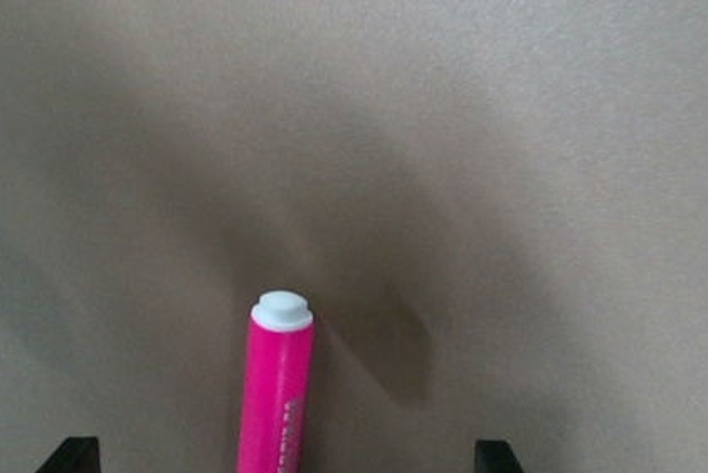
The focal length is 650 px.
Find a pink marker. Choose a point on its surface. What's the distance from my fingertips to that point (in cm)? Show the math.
Where the fingertips would meet: at (288, 455), depth ≈ 16.4 cm
Pink marker: at (274, 457), depth ≈ 15.6 cm
Ahead = object depth - fingertip depth = 15.6 - 16.4 = -0.8 cm
Right of the fingertips ≈ -0.3 cm
Down from the fingertips ≈ -0.3 cm
Straight-line distance = √(ahead² + right² + down²) = √((-0.8)² + (-0.3)² + (-0.3)²) = 0.9 cm
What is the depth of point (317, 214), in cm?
15.8
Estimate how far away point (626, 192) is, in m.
0.148
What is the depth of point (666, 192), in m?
0.147
